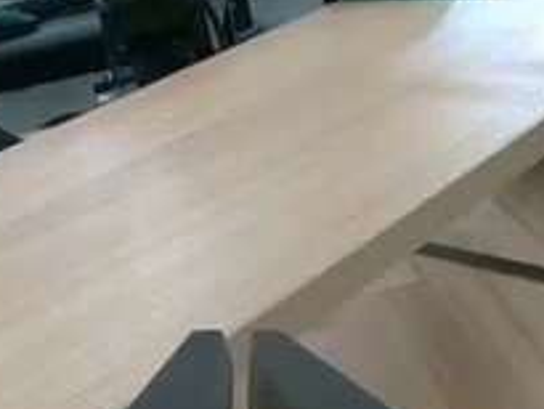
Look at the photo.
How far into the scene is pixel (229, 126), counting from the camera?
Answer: About 0.326 m
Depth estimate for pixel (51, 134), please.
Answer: About 0.368 m
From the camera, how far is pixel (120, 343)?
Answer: About 0.198 m
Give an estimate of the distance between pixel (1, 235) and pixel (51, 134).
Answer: About 0.105 m
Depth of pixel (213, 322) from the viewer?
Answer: About 0.199 m
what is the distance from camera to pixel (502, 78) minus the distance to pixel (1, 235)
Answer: About 0.045 m
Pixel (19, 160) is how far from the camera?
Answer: About 0.339 m
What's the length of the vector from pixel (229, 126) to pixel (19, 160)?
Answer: About 0.087 m
